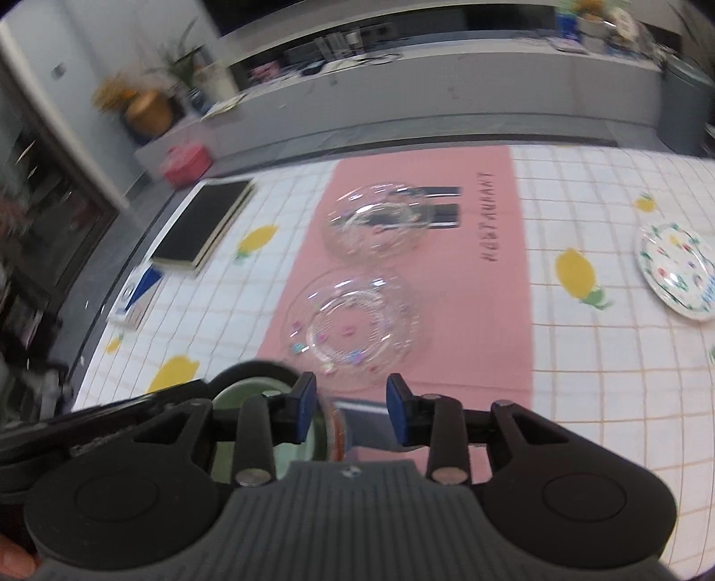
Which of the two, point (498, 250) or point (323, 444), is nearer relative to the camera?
point (323, 444)

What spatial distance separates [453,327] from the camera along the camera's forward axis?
32.6cm

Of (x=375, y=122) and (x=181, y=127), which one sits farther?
(x=181, y=127)

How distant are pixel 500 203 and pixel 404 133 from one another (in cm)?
111.6

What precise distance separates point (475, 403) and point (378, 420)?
90 millimetres

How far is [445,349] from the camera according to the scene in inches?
12.40

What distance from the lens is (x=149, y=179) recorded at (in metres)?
2.202

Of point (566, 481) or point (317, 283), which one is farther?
point (317, 283)

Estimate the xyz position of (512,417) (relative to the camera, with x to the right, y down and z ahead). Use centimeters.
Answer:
(4.3, 3.1, 7.8)

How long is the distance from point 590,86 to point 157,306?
1703 mm

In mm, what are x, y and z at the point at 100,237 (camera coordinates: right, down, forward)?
(-1919, -483, 2003)

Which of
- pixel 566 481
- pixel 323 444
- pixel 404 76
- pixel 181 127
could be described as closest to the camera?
pixel 566 481

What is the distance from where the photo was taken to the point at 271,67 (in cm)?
151.1

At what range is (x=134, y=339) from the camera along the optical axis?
0.484 meters

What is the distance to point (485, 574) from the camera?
32 millimetres

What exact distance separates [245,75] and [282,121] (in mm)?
490

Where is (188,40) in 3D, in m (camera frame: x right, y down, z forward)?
(-0.950, -1.517, 1.332)

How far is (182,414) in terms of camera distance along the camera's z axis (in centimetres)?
8.2

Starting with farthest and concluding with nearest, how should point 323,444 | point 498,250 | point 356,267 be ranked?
1. point 356,267
2. point 498,250
3. point 323,444

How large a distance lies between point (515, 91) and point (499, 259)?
126.9 cm

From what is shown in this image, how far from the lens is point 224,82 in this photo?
61.15 inches

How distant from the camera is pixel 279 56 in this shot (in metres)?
1.459

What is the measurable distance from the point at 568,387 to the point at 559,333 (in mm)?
56
